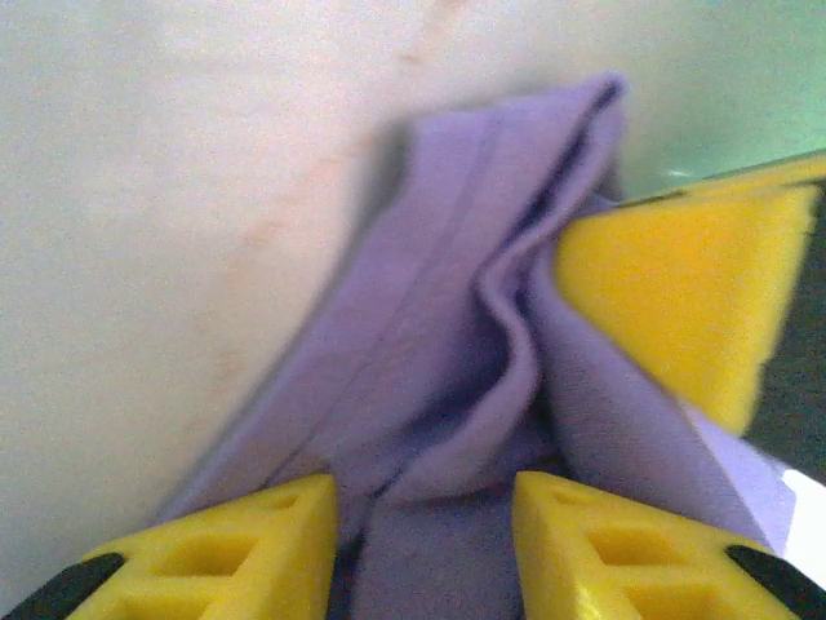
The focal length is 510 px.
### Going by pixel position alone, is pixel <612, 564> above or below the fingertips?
Below.

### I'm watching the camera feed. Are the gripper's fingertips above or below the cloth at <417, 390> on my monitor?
Below.

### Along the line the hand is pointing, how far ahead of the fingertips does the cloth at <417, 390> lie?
0.7 centimeters.

